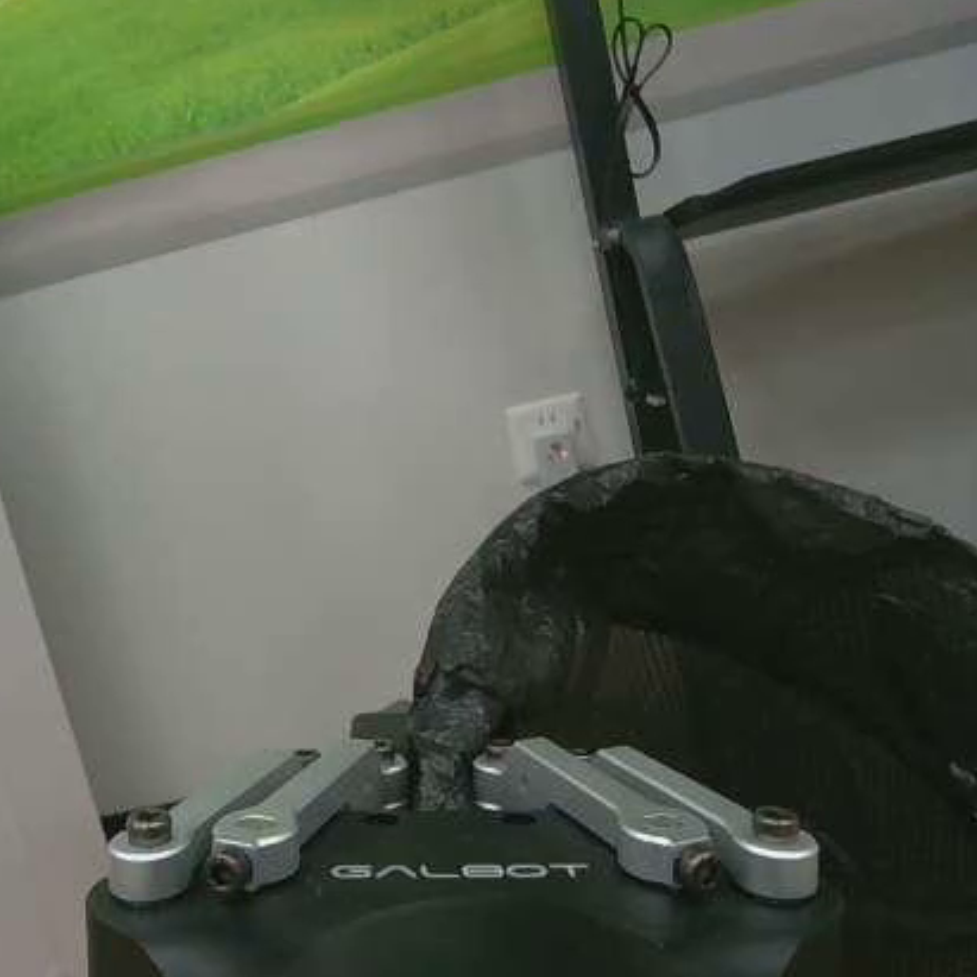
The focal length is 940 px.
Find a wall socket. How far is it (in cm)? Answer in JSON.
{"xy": [550, 436], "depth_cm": 103.4}
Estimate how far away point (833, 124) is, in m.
0.987
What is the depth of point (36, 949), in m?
0.712
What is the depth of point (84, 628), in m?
1.117
